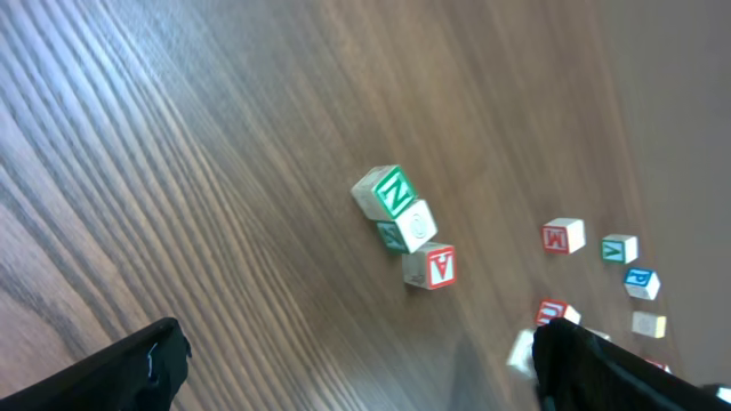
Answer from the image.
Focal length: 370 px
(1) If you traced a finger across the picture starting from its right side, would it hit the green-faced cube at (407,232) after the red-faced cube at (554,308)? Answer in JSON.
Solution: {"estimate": "yes"}
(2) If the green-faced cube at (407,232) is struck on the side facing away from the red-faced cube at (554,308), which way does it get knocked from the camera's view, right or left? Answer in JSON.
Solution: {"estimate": "right"}
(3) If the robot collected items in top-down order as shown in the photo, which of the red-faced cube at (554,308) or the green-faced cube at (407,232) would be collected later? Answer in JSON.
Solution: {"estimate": "the red-faced cube"}
